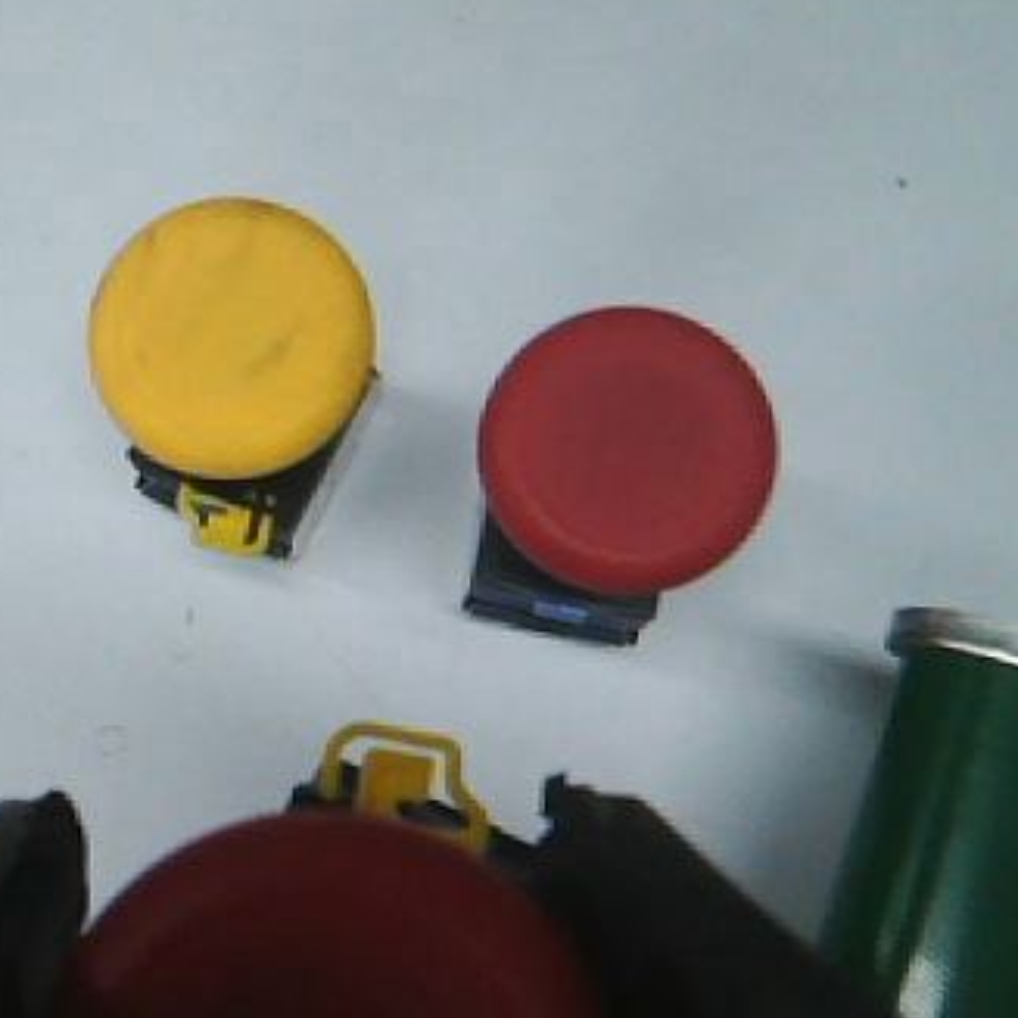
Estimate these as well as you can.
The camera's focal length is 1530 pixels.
Suppose the photo fades out column by column, beginning on the left. Is the yellow button at pixel (235, 337) gone before the middle of the picture?
yes
To shift a digital zoom from framing the yellow button at pixel (235, 337) to framing the red button at pixel (630, 440), which horizontal direction must the view pan in the image, left or right?
right
